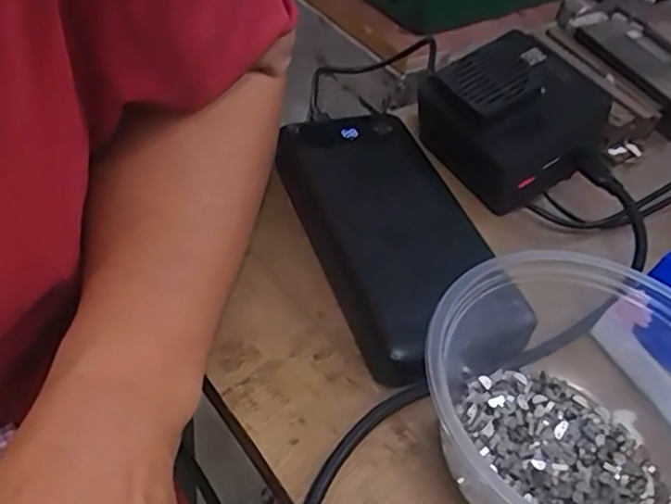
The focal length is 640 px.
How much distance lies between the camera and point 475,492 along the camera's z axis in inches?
8.59

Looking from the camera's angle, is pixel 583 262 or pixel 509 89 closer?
pixel 583 262

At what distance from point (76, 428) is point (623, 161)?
0.341 meters

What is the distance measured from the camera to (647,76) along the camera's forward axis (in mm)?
408

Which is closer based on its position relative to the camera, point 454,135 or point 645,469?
point 645,469

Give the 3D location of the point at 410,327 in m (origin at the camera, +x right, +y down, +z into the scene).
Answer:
(0.030, 0.030, 0.260)

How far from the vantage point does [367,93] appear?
22.37 inches

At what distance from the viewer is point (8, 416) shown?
0.856 ft

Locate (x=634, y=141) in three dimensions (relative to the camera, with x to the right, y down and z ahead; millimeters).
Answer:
(182, -67, 391)

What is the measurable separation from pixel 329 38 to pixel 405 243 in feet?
1.135

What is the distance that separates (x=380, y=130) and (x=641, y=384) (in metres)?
0.175

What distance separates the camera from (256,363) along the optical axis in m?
0.265

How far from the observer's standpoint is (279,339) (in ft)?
0.899

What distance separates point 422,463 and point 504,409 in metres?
0.039

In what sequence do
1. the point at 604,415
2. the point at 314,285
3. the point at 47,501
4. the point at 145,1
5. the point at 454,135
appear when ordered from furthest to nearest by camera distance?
the point at 454,135 > the point at 314,285 > the point at 604,415 > the point at 145,1 > the point at 47,501

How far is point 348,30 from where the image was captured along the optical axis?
552mm

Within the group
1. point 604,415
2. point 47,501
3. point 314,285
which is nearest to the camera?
point 47,501

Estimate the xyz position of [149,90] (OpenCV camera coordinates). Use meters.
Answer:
(-0.066, -0.058, 0.230)

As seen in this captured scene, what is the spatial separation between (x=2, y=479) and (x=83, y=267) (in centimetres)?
8.0

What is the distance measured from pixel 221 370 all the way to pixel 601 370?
0.540 ft

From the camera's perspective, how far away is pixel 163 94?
23.6 cm

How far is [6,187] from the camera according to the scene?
0.187 m

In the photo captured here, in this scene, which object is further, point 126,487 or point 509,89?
point 509,89
